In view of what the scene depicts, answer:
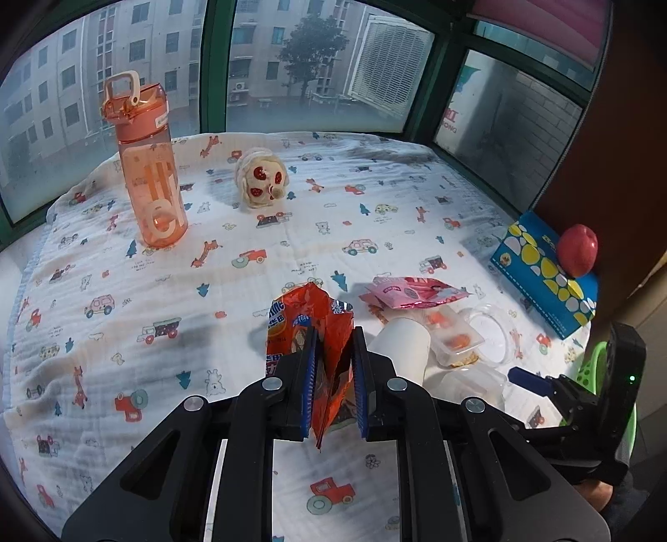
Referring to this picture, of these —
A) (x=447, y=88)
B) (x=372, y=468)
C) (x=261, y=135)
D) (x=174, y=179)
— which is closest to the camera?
(x=372, y=468)

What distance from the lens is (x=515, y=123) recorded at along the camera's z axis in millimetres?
815

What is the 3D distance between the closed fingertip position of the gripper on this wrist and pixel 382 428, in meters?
0.070

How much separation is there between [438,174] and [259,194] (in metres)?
0.488

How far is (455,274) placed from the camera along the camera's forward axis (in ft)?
1.219

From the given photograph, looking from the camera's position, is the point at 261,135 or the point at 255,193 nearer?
the point at 255,193

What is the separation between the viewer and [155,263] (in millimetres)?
278

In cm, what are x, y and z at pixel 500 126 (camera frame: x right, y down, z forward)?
(73.5, -63.8, 83.7)

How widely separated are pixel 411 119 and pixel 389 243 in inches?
22.03

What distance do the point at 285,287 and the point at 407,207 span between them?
29.3 cm

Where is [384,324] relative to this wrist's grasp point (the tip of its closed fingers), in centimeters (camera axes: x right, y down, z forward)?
(5.7, 3.0, 16.1)

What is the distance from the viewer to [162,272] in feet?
0.893

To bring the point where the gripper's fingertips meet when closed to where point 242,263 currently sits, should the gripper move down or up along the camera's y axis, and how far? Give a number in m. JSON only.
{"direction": "up", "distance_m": 0.043}

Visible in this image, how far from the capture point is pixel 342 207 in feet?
1.399

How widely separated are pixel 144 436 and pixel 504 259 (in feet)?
1.843

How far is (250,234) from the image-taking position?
0.344 metres

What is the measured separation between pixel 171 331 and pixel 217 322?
5.4 centimetres

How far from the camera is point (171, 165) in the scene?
9.61 inches

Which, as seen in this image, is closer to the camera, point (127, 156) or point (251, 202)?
point (127, 156)

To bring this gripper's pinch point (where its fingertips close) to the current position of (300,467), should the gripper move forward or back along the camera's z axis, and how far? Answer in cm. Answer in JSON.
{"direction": "forward", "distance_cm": 4.4}

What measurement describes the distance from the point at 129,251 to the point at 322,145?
47.2cm

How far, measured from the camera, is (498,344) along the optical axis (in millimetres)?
296

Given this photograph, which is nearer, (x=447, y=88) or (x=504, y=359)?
(x=504, y=359)

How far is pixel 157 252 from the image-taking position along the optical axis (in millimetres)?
289

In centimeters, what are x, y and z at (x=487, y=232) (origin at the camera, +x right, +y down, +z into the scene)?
(32.1, -7.9, 47.4)

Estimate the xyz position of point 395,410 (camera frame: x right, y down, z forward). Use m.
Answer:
(0.018, 0.043, 0.068)

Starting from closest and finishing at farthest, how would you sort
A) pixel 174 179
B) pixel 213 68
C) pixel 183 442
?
1. pixel 183 442
2. pixel 174 179
3. pixel 213 68
